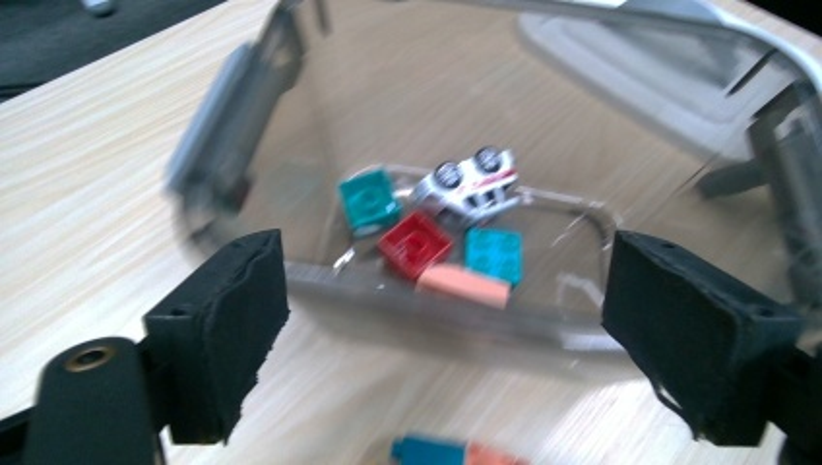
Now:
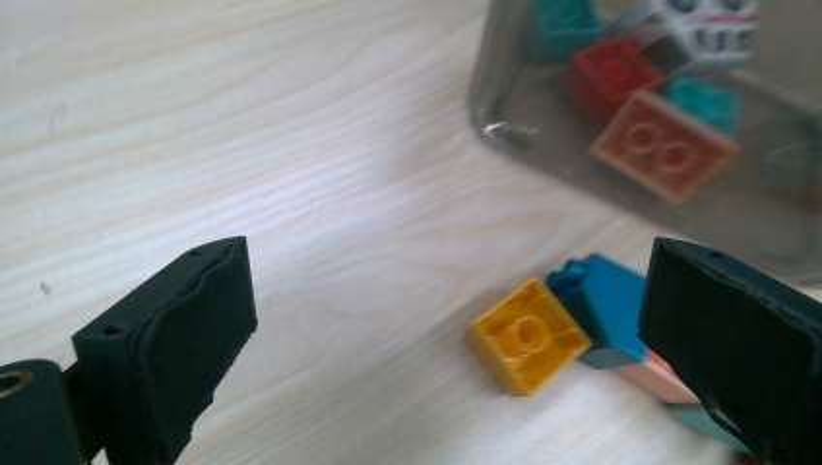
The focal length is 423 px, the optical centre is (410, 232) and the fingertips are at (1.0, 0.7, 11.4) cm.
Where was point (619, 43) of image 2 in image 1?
[416, 215]
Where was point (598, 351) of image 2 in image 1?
out of view
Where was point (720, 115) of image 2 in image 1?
[507, 257]
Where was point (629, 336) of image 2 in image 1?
out of view
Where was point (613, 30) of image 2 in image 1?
[410, 205]
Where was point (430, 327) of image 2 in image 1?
out of view
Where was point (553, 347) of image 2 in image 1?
out of view
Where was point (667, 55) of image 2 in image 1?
[454, 218]
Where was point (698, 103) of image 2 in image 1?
[487, 253]
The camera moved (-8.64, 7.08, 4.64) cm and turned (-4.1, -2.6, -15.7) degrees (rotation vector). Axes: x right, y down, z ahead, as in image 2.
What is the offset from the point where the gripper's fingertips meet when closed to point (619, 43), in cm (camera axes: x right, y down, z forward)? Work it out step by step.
Match in image 1: (416, 215)
Lens distortion: small
Without the rotation = (416, 215) rotated by (4.1, 2.6, 15.7) degrees = (444, 190)
Shift in x = 444 - 619 = -175 px
Pixels from centre = 444 - 410 = 34 px
Depth = (focal length × move right - pixels from centre × move ahead) / shift = (423 × (-8.64) - 34 × 4.64) / (-175) = (-3654.72 - 157.76) / (-175) = -3812.48 / (-175) = 21.8 cm
Right of the camera ≈ 10.9 cm
Down from the camera ≈ -9.9 cm
Offset = (right, down, depth) - fingertips = (10.9, -9.9, 21.8) - (1.0, 0.7, 11.4) = (9.9, -10.6, 10.4) cm
Between the fingers? no
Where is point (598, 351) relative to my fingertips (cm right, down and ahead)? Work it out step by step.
Match in image 1: out of view, so can't triangulate
Estimated depth ≈ 15.4 cm
Right of the camera = (x - centre x) × depth / focal length = (598 - 410) × 15.4 / 423 = 6.8 cm
Down from the camera = (y - centre y) × depth / focal length = (351 - 232) × 15.4 / 423 = 4.3 cm
Offset = (right, down, depth) - fingertips = (6.8, 4.3, 15.4) - (1.0, 0.7, 11.4) = (5.8, 3.6, 4.0) cm
Between the fingers? no
